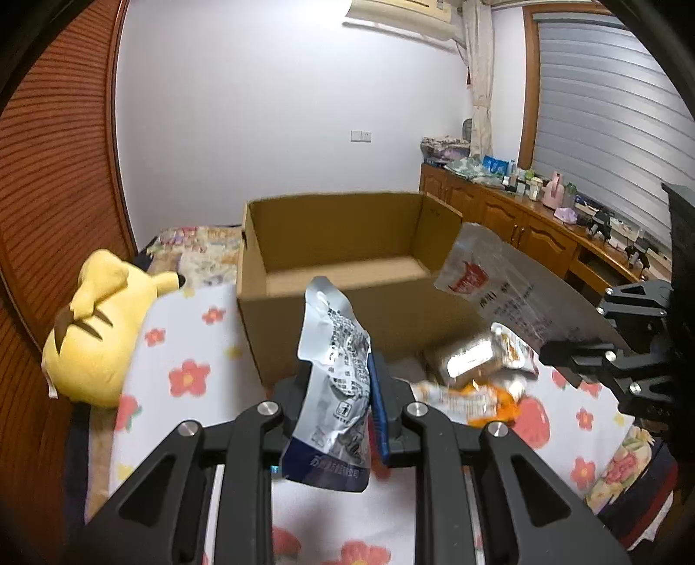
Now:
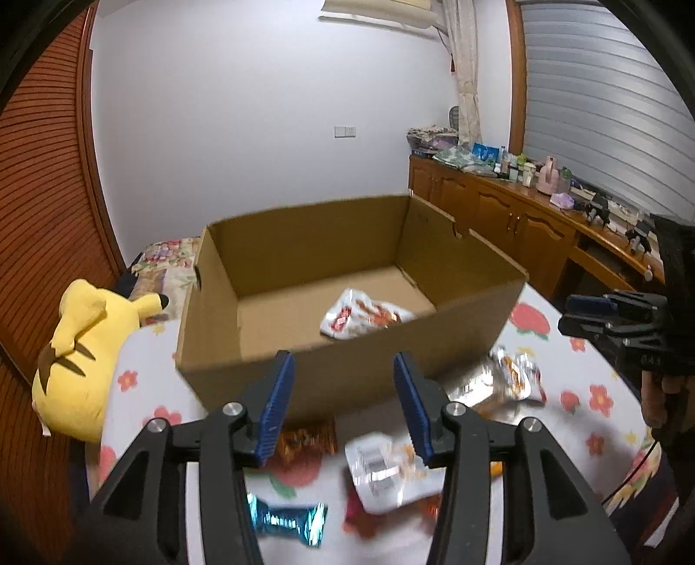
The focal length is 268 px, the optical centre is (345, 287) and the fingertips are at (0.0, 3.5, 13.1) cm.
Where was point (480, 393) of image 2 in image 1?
[480, 355]
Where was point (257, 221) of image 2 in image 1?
[292, 203]
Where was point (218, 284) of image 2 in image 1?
[255, 253]
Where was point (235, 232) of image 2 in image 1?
[271, 210]
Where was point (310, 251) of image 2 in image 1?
[336, 235]
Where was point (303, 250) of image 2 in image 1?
[330, 233]
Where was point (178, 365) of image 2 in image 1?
[238, 296]
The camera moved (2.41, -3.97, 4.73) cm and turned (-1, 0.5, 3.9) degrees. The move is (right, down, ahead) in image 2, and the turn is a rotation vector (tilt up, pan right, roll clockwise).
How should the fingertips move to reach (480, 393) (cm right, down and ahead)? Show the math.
Same point in image 1: (480, 355)
Lens distortion: too large to triangulate
Estimated depth ≈ 21.5 cm
Right of the camera ≈ 12.7 cm
Down from the camera ≈ 10.0 cm
From the fingertips = (right, down, depth) − fingertips = (12.7, 10.0, 21.5) − (0.0, 3.5, 13.1) = (12.7, 6.5, 8.4) cm
Is that point where the fingertips would close? no
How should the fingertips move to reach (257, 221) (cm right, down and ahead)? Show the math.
Same point in image 1: (292, 203)
Lens distortion: too large to triangulate
Estimated depth ≈ 32.7 cm
Right of the camera ≈ -11.4 cm
Down from the camera ≈ -8.6 cm
From the fingertips = (right, down, depth) − fingertips = (-11.4, -8.6, 32.7) − (0.0, 3.5, 13.1) = (-11.4, -12.1, 19.6) cm
Is that point where the fingertips would close? no
